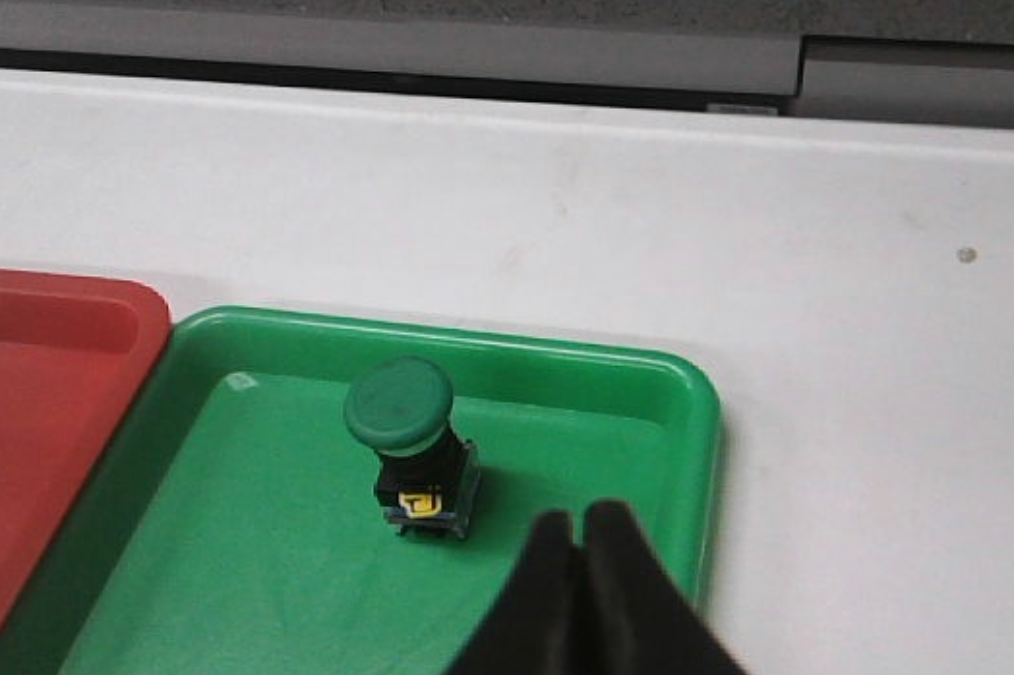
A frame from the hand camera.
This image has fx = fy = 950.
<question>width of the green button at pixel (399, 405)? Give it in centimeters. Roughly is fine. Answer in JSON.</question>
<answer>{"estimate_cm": 4}</answer>
